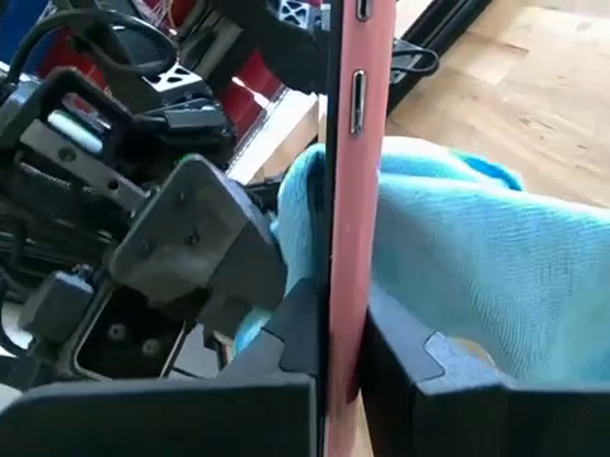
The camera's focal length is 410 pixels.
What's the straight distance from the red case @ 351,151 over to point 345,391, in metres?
Best guess: 0.049m.

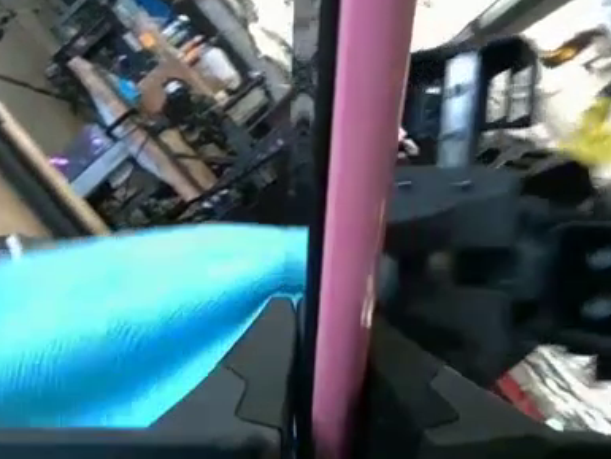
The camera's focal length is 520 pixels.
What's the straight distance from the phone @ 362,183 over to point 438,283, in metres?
Best guess: 0.120m.

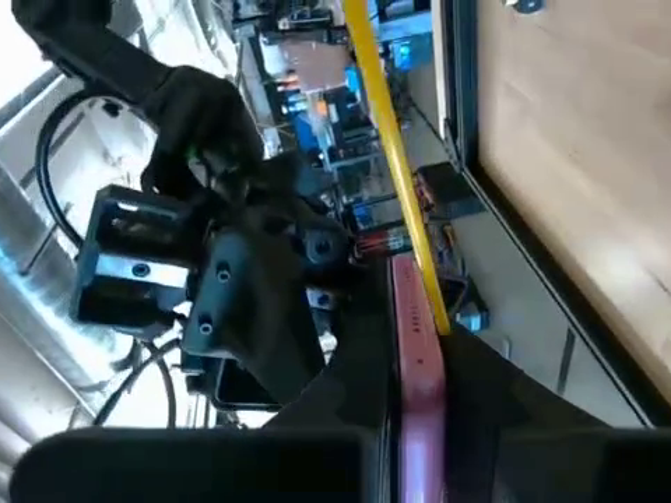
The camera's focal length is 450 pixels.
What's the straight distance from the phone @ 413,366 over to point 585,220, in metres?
Best guess: 0.383m.

